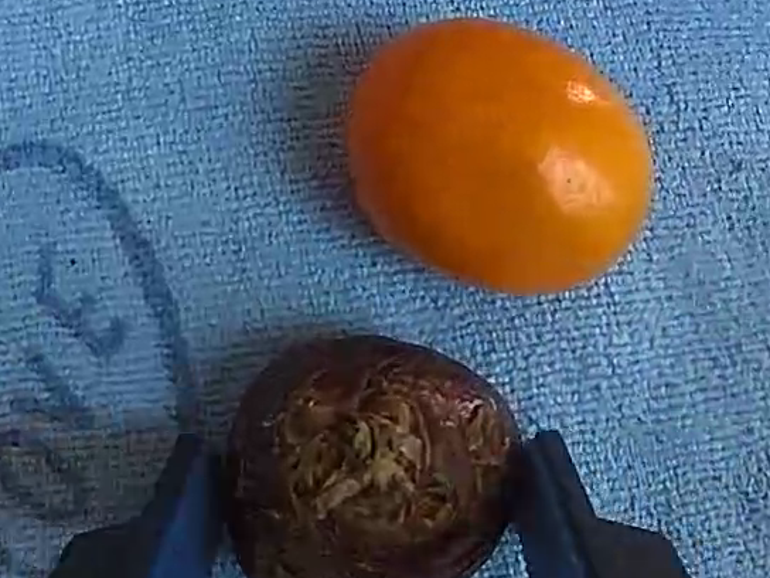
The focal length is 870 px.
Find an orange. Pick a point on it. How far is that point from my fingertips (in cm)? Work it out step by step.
Where the fingertips would meet: pixel (367, 461), depth ≈ 13.1 cm
Orange: pixel (498, 159), depth ≈ 11.1 cm
Ahead = object depth - fingertip depth = 11.1 - 13.1 = -2.0 cm
Right of the fingertips ≈ 1.7 cm
Down from the fingertips ≈ -4.4 cm
Straight-line distance = √(ahead² + right² + down²) = √((-2.0)² + 1.7² + (-4.4)²) = 5.1 cm
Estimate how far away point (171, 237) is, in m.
0.133
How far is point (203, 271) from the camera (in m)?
0.131
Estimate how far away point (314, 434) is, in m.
0.108
